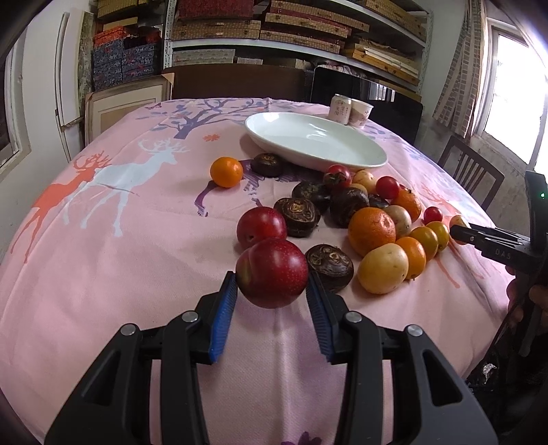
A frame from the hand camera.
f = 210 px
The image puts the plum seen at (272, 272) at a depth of 4 inches.
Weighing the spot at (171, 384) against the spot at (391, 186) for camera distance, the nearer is the spot at (171, 384).
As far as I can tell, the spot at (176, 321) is 3 inches from the camera.
